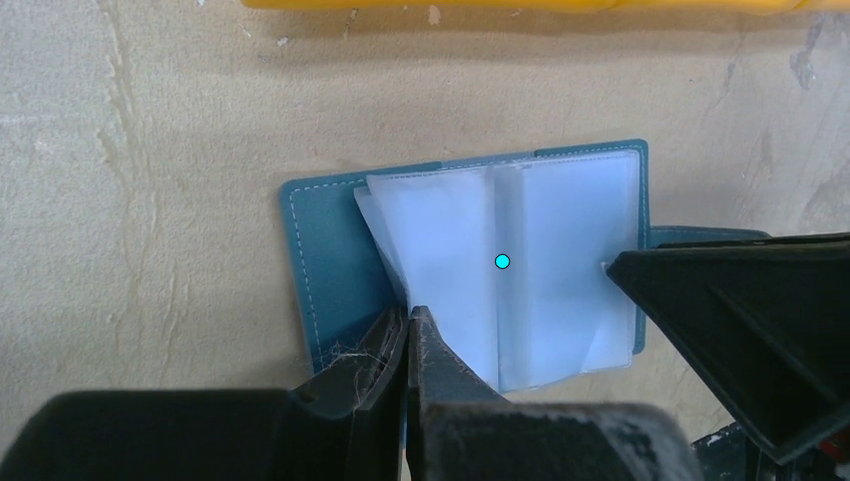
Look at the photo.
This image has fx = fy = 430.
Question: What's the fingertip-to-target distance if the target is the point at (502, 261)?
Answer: 0.046 m

